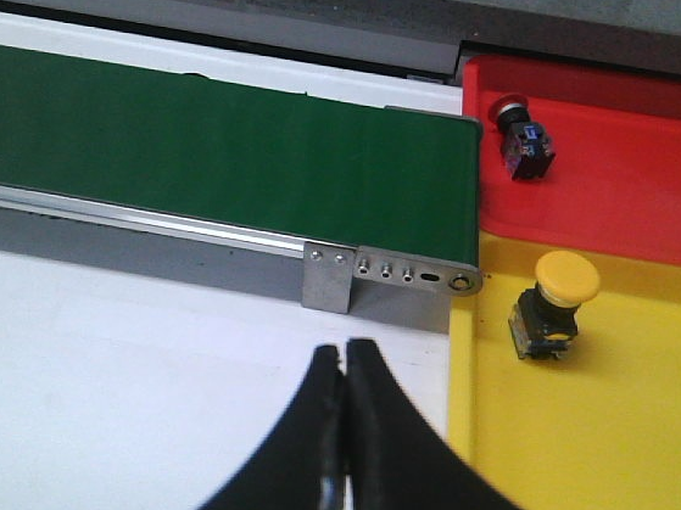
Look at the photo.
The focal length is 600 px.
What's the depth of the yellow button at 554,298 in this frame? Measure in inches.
14.1 inches
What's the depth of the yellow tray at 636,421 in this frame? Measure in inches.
15.1 inches
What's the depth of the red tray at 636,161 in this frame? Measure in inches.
21.7 inches
